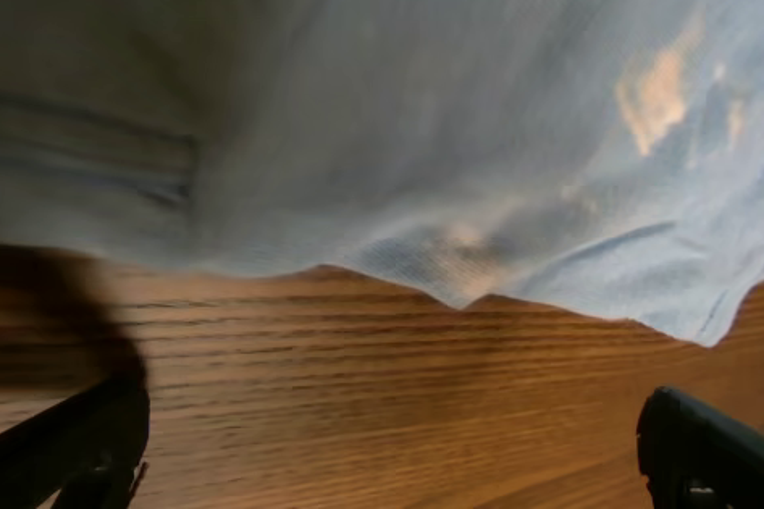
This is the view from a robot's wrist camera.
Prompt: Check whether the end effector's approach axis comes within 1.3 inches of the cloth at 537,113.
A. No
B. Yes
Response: A. No

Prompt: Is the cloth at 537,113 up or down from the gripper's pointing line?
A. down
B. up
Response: B. up

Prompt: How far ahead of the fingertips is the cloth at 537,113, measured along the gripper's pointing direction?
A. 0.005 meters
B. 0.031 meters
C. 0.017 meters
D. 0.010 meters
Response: B. 0.031 meters

